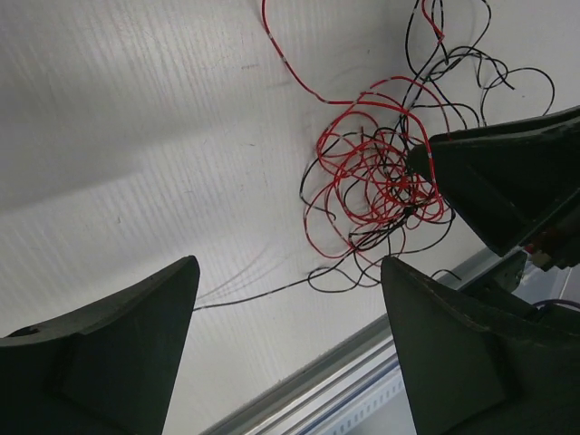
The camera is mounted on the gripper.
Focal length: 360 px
### Is the point at [439, 406] nearer the camera than the point at [149, 185], or is it the reverse?
1) the point at [149, 185] 2) the point at [439, 406]
2

### Guess how far the point at [235, 57] is from the lens.
1) 10.9 cm 2) 31.4 cm 3) 18.5 cm
3

### Give me the difference in range between the point at [297, 175] and the point at [252, 31], the first being farther.
1) 5.3 cm 2) 1.6 cm 3) 2.9 cm
1

### Depth reading at the point at [130, 329]?
1) 5.3 cm 2) 8.7 cm
2

### the point at [174, 206] further than 9 cm from cam
1) Yes 2) No
1

### The point at [439, 406] to the point at [174, 206], how far?
1) 31.9 cm 2) 16.4 cm
2

### Estimate the true distance between the point at [235, 57] and the point at [252, 31]. Measure in cm.
1.6 cm

